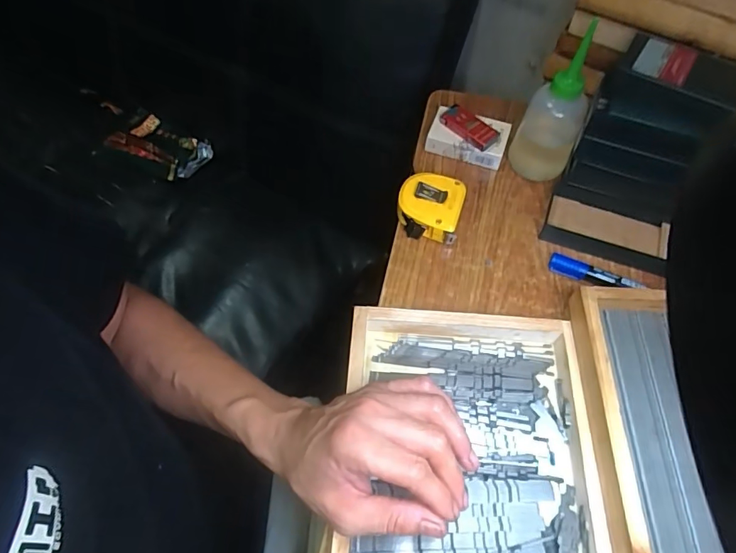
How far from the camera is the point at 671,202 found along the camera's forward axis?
475 millimetres

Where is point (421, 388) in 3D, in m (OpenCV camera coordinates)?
(0.038, 0.079, 0.330)

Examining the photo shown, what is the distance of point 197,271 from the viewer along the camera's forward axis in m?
0.89

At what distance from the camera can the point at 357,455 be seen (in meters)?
0.28

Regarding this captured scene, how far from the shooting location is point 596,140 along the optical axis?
449 millimetres

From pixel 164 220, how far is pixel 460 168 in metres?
0.67

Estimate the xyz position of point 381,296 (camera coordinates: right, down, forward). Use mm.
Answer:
(14, 20, 467)

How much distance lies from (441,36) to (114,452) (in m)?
0.69

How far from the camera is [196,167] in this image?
1044 mm

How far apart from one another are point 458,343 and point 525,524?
0.15 meters

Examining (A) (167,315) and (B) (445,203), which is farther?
(B) (445,203)

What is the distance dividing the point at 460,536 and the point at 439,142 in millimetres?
404

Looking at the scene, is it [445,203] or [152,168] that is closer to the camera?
[445,203]

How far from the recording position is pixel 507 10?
733 millimetres

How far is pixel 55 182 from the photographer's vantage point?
0.99 metres

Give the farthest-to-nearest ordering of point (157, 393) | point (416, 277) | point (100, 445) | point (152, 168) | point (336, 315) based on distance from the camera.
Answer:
point (152, 168) → point (336, 315) → point (416, 277) → point (157, 393) → point (100, 445)

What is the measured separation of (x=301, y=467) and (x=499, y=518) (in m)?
0.16

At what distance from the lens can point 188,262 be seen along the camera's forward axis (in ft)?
2.96

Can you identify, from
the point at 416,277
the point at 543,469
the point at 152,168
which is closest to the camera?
the point at 543,469

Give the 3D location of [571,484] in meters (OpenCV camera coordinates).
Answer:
(0.161, 0.165, 0.369)

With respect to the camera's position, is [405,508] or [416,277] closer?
[405,508]

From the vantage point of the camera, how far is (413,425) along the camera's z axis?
0.996 ft

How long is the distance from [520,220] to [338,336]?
447 mm
